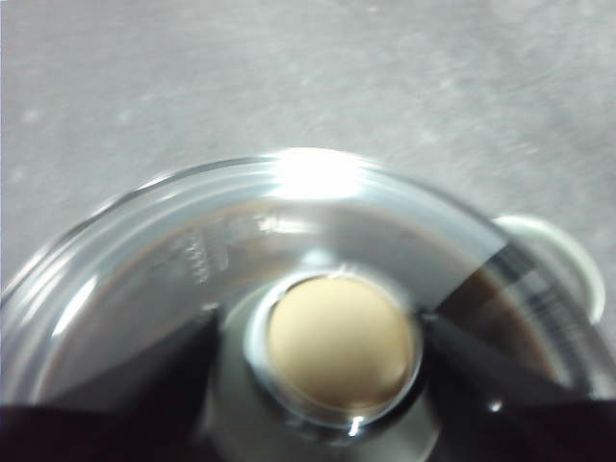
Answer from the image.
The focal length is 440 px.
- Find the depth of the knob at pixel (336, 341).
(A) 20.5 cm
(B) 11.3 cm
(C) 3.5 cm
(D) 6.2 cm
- B
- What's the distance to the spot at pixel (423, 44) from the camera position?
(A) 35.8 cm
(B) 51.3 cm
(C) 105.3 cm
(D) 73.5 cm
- B
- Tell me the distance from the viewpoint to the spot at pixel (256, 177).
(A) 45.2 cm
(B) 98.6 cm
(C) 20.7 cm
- C
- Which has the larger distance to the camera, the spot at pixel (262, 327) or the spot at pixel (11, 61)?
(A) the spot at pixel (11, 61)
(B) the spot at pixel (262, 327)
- A
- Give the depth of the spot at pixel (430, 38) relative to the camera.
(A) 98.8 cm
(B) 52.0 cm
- B
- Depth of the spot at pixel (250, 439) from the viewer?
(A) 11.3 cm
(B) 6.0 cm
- A
